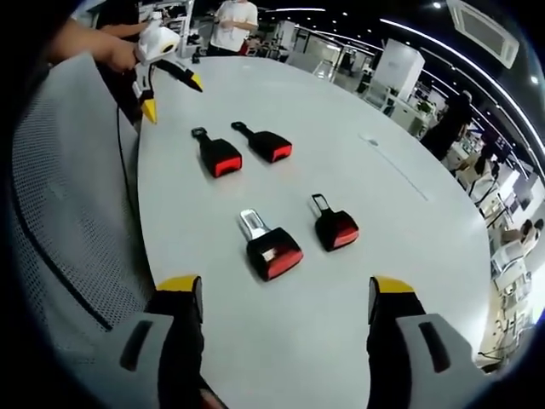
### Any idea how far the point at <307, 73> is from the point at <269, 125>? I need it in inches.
about 41.4 inches

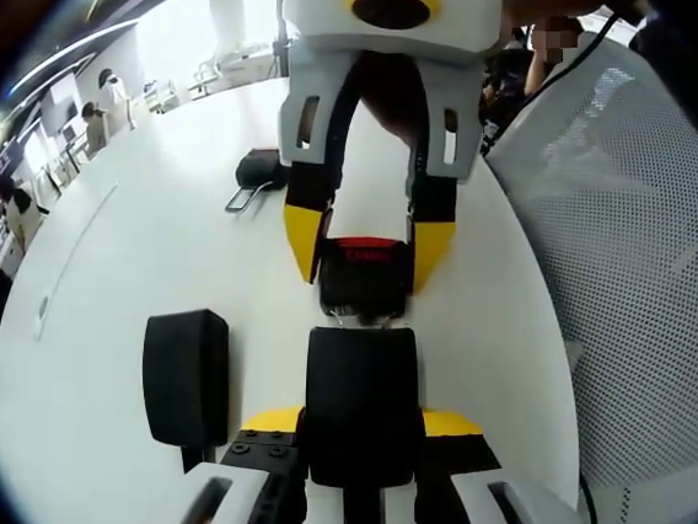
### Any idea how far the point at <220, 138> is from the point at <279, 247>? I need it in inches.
about 10.5 inches

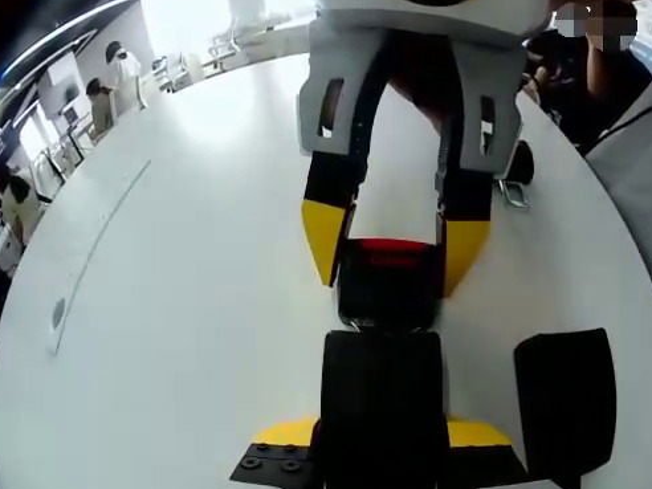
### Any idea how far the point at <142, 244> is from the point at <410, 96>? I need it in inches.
about 9.7 inches

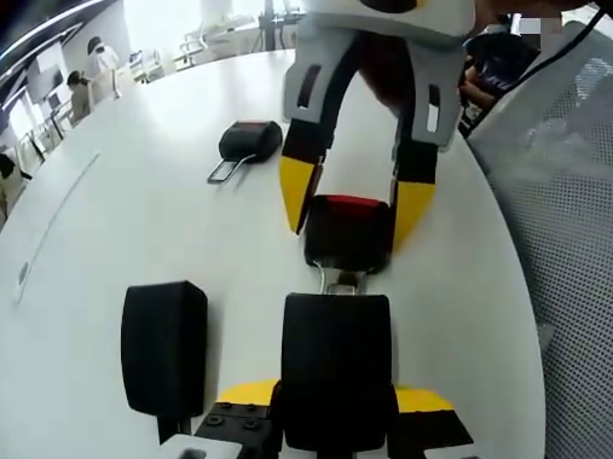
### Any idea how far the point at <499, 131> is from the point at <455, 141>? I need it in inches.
about 2.2 inches

